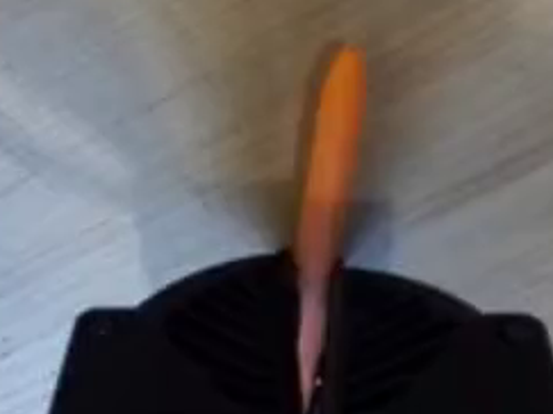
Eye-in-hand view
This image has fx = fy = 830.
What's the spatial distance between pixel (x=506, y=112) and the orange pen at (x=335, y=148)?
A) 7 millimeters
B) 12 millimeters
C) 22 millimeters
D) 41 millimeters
D) 41 millimeters

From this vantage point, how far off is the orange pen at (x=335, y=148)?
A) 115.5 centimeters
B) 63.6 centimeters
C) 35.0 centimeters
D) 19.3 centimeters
D) 19.3 centimeters

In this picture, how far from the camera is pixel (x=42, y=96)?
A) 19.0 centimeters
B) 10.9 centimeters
A) 19.0 centimeters

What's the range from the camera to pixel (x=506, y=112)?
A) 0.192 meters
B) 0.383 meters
A) 0.192 meters

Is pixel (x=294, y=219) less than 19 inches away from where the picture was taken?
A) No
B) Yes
B) Yes

